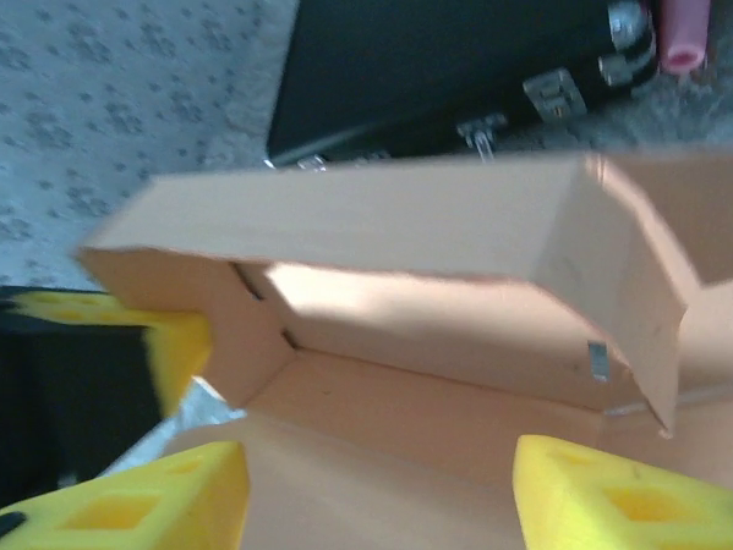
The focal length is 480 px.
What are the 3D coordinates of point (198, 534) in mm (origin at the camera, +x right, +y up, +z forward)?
(-25, -39, 72)

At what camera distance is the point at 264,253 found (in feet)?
0.37

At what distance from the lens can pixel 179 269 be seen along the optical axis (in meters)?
0.18

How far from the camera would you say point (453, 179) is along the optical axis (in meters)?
0.10

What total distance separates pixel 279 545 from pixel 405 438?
57mm

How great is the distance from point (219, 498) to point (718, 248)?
10.9 centimetres

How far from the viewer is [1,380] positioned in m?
0.14

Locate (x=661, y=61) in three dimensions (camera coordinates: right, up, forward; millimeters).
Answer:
(169, 122, 269)

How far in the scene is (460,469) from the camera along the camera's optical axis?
0.16 meters

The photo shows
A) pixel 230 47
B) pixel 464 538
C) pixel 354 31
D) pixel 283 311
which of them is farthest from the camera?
pixel 230 47

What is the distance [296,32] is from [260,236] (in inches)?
15.70

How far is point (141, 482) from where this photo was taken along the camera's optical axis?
0.243 feet

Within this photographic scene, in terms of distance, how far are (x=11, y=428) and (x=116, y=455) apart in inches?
1.26

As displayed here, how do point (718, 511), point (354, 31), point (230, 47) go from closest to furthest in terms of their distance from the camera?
point (718, 511) → point (354, 31) → point (230, 47)

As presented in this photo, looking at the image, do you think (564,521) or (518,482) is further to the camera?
(518,482)

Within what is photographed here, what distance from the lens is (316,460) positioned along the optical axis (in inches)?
7.27

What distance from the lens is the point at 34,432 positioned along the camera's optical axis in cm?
14.4

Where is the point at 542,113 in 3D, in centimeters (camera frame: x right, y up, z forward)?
(11.0, 10.1, 29.7)

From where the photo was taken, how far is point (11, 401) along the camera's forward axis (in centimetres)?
13.8

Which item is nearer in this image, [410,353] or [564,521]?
[564,521]

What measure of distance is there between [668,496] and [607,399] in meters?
0.09

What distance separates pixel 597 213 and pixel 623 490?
48 millimetres

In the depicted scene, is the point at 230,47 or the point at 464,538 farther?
the point at 230,47
